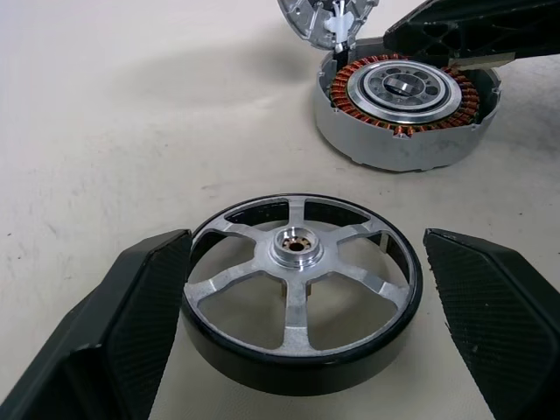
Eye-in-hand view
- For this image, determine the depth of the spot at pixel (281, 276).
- 11.5 centimetres
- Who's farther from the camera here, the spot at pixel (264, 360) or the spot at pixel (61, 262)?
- The spot at pixel (61, 262)
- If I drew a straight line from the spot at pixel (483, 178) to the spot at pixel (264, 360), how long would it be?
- 14.3 centimetres
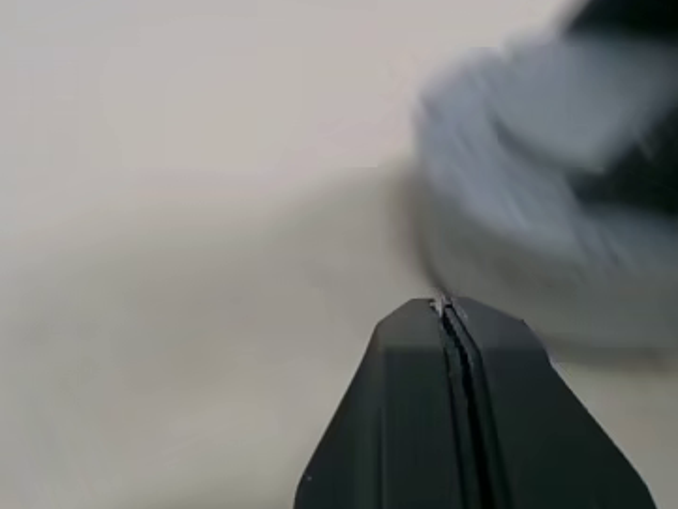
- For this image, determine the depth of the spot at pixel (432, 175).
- 16.0 centimetres
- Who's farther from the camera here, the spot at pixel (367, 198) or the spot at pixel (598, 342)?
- The spot at pixel (367, 198)
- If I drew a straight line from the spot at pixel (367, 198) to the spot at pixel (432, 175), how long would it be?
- 4.9 centimetres
